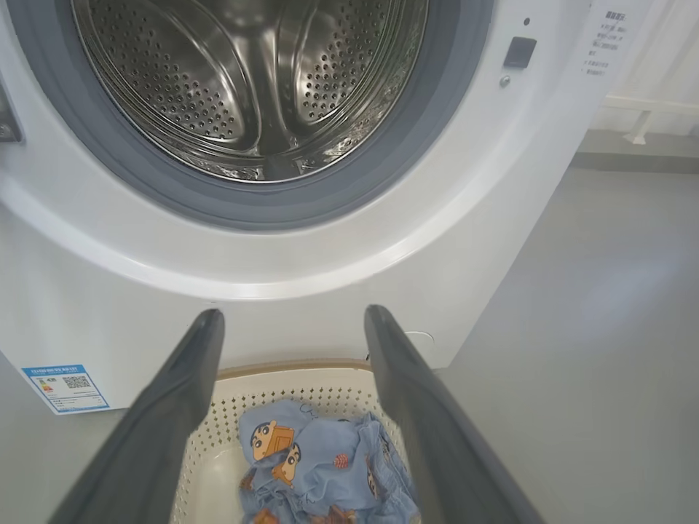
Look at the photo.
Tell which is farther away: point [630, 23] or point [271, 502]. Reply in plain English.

It would be point [271, 502].

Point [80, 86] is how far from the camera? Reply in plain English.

211 millimetres, roughly.

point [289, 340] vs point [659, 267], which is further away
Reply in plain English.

Point [659, 267] is the farther one.

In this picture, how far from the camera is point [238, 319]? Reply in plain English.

It's roughly 385 millimetres from the lens.

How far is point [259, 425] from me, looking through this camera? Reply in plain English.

It's roughly 396 millimetres from the lens.

